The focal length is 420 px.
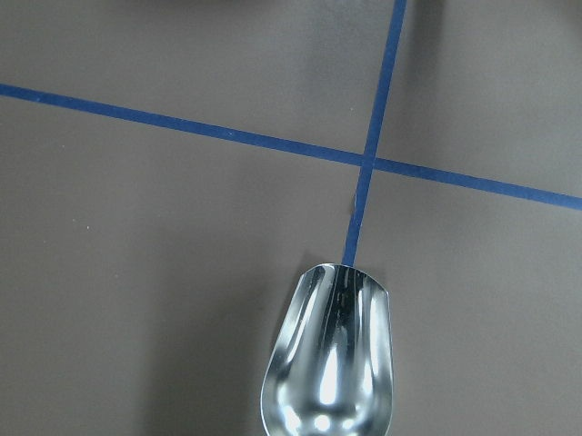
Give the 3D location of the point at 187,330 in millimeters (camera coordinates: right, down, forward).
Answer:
(-86, 94, 347)

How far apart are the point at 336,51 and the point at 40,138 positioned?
0.861 ft

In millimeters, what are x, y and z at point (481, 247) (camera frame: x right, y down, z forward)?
(156, 25, 347)

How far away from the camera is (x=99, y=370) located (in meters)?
0.345

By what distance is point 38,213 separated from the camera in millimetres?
353

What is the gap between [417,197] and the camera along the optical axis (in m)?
0.349

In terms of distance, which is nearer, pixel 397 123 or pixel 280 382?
pixel 280 382

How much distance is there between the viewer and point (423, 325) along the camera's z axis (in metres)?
0.344

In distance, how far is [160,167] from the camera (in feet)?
1.161

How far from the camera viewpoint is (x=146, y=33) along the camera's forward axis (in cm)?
36.0

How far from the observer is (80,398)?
0.344m

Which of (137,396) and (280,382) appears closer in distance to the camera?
(280,382)

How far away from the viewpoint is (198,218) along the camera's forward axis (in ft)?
1.153

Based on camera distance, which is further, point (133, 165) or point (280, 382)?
point (133, 165)

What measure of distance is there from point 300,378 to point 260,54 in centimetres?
26.6

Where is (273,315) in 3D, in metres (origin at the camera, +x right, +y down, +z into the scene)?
(-0.016, 0.082, 0.346)

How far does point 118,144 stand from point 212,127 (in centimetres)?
8.1

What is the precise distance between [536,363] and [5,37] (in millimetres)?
525

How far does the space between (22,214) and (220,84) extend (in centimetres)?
20.0

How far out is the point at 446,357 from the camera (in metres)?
0.342

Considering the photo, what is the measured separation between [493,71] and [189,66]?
0.257 metres
